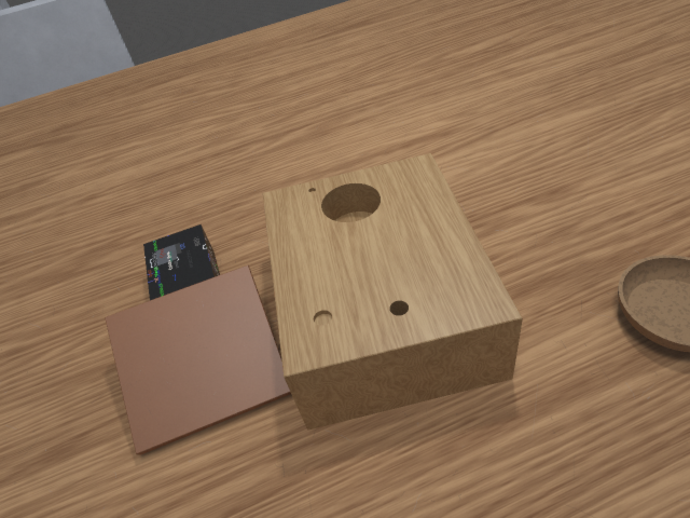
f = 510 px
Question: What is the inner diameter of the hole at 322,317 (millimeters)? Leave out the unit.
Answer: 12

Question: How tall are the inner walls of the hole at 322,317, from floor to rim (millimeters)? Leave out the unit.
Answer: 4

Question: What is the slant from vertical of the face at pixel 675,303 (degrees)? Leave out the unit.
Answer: 90

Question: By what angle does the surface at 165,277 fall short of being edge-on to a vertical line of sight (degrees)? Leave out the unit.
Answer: 90

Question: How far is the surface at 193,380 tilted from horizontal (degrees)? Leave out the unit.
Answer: 23

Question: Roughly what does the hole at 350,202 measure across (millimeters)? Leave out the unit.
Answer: 45

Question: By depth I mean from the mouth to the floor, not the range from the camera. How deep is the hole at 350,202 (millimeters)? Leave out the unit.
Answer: 29

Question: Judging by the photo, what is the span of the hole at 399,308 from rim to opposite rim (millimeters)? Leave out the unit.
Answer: 12

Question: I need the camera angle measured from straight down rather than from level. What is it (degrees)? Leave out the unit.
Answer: 45

